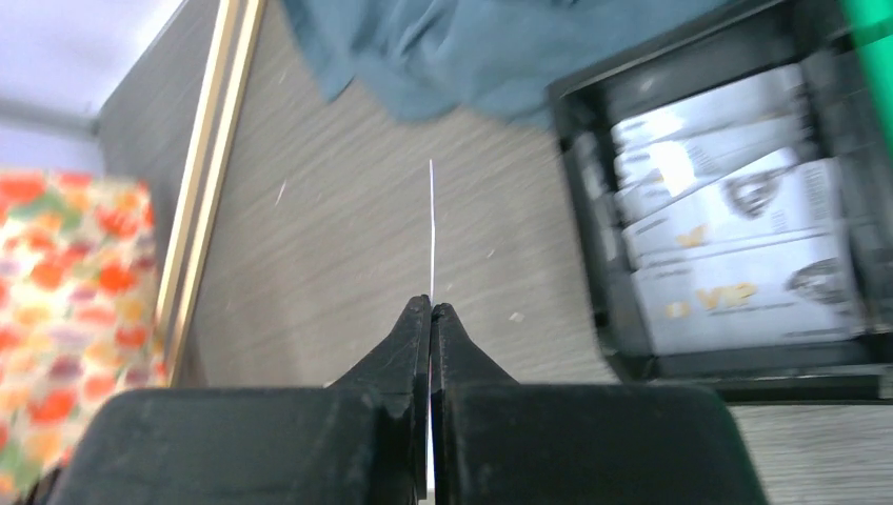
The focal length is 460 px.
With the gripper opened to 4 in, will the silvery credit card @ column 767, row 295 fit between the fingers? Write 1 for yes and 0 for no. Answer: 1
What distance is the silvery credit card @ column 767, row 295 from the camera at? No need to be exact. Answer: 23 cm.
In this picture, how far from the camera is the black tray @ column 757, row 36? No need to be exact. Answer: 20 cm.
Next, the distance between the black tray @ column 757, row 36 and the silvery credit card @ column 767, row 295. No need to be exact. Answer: 12 cm.
